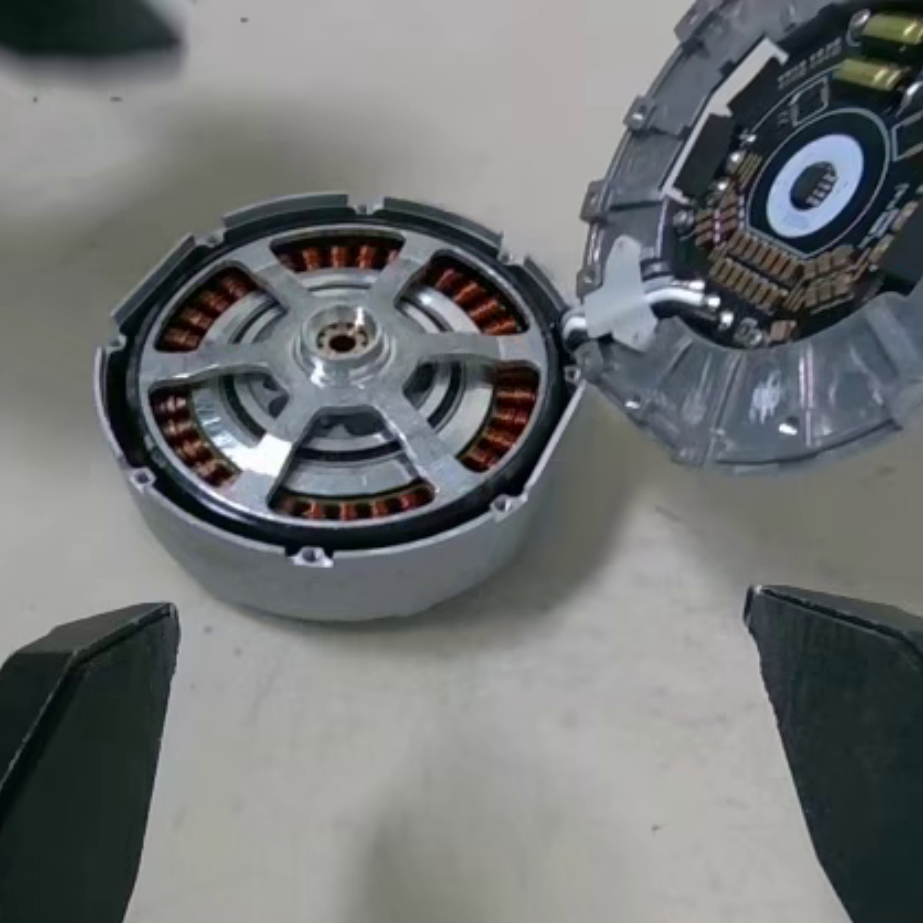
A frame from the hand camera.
the spoked rotor seen at (334, 383), width
A rough figure will do. -> 9 centimetres
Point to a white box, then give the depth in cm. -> I don't see any white box in this image.
